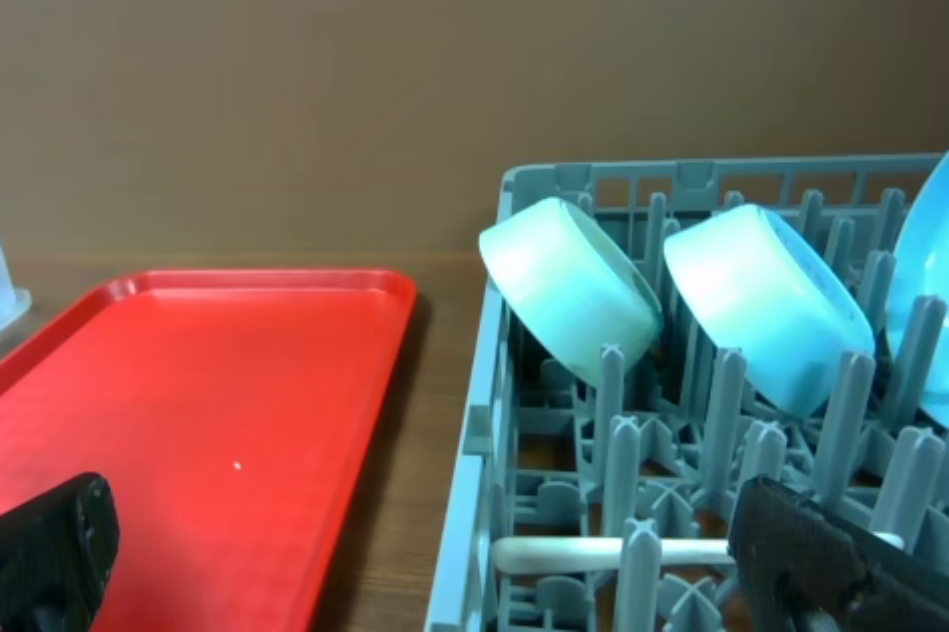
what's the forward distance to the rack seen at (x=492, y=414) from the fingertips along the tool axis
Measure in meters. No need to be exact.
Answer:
0.14 m.
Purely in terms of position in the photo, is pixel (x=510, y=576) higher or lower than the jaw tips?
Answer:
Lower.
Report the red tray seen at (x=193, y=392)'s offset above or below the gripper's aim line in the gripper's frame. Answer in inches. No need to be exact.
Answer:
Down by 8 in.
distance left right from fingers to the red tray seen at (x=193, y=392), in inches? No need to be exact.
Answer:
Left by 6 in.
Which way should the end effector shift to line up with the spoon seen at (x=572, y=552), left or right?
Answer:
Right.
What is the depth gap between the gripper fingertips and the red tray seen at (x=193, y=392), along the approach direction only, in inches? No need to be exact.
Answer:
12 in.
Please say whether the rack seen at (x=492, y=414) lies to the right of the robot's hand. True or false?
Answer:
True.
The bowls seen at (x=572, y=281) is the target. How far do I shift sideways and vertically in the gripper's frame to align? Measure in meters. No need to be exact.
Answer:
Right by 0.07 m and down by 0.07 m.
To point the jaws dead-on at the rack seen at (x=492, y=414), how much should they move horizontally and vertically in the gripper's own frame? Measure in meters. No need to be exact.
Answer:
Right by 0.03 m and down by 0.09 m.
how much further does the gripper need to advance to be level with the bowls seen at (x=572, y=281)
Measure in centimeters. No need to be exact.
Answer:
23 cm.
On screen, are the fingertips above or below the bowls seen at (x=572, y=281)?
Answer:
Below.
